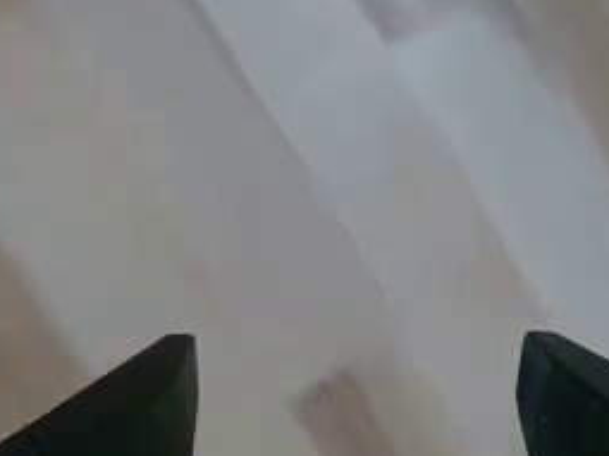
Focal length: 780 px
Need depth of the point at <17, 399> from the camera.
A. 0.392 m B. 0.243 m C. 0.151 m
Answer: B.
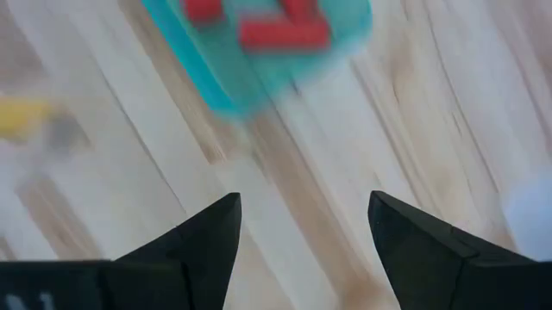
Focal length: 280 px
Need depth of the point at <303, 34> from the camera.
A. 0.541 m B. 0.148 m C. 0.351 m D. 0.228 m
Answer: D.
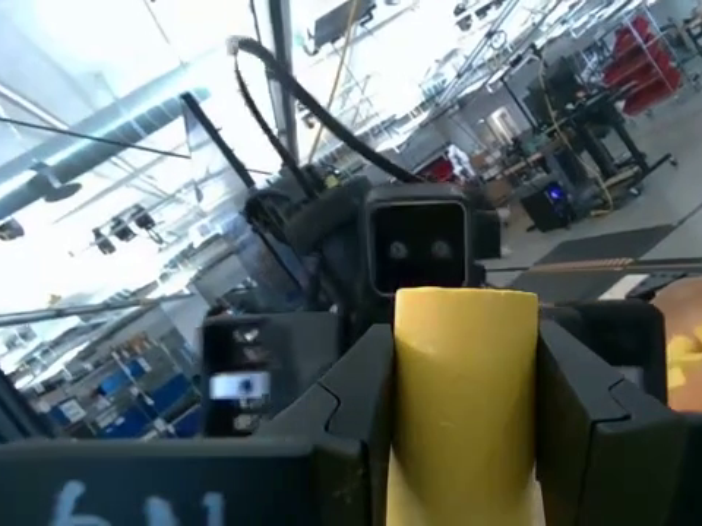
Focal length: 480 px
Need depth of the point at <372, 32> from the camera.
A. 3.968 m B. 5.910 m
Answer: A.
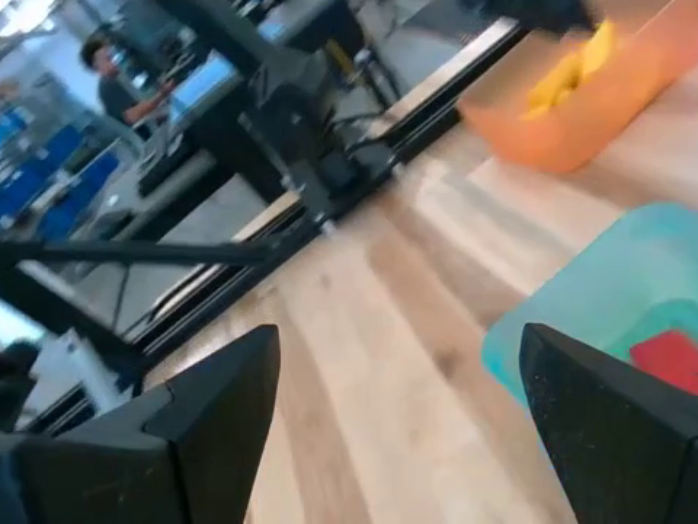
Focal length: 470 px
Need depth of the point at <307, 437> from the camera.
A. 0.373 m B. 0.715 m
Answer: A.
